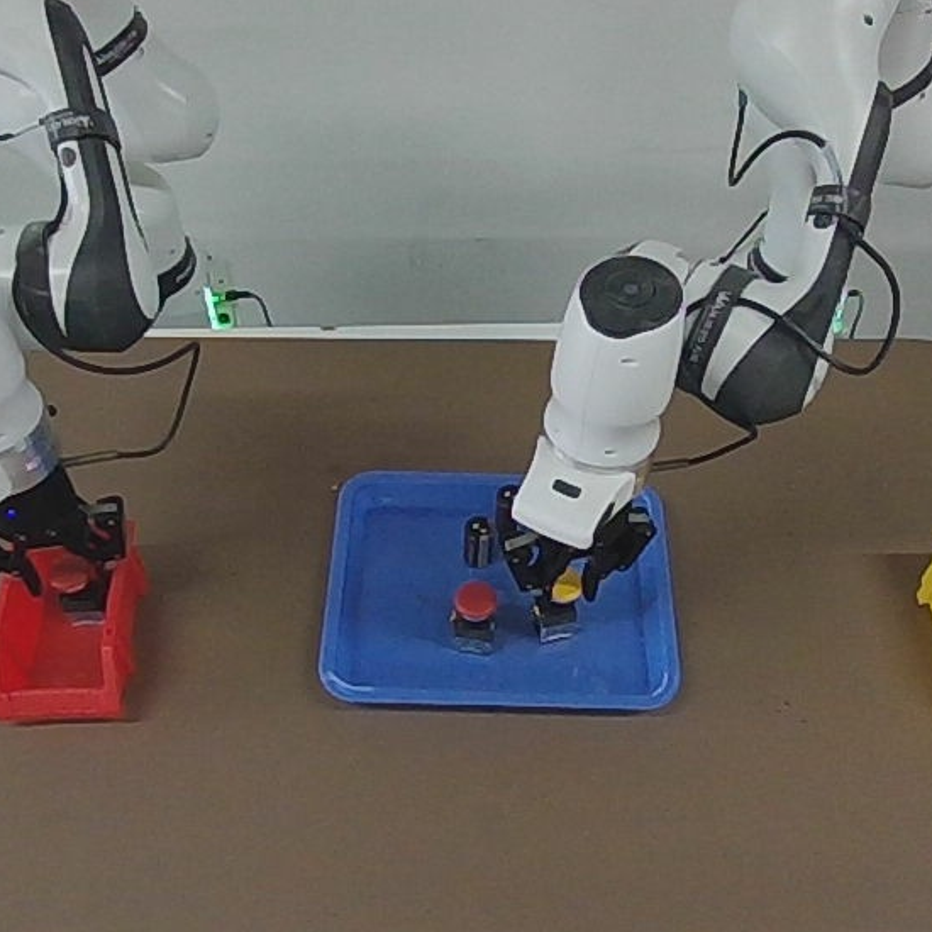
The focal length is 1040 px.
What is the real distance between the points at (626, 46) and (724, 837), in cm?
124.2
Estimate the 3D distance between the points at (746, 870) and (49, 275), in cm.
73.1
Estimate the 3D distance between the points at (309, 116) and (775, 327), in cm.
119.5
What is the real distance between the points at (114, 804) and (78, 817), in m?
0.031
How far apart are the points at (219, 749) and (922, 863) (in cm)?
61.9
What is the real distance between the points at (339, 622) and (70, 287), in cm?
38.8
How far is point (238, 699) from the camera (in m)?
0.967
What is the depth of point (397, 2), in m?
1.542
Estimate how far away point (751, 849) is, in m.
0.896
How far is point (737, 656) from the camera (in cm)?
100.2
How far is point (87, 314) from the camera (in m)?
0.773
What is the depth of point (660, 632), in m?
0.996
